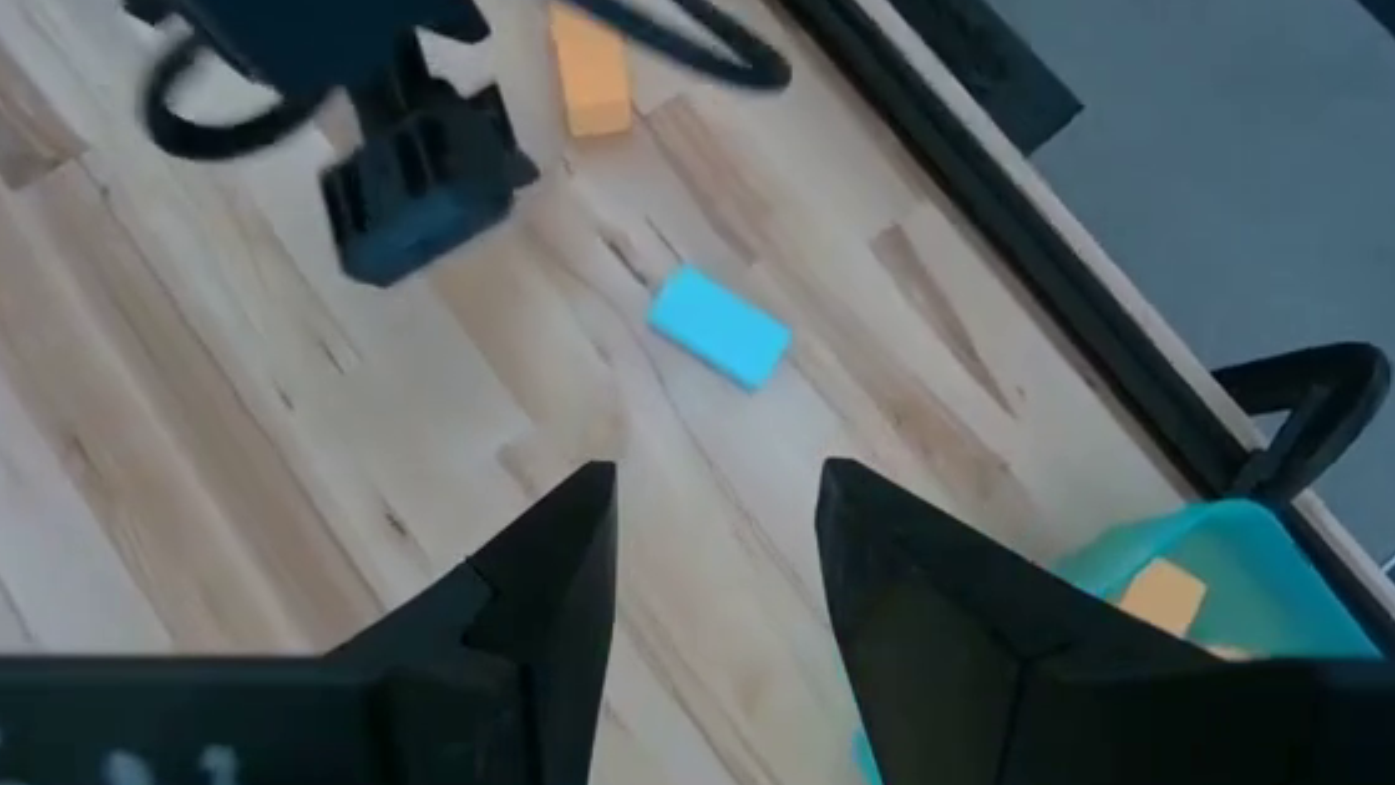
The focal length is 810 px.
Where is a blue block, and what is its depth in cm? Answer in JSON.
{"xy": [701, 315], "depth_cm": 36.5}
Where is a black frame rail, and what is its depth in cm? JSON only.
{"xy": [1194, 439], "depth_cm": 36.8}
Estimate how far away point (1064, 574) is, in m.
0.35
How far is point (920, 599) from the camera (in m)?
0.07
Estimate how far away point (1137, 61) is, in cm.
137.7
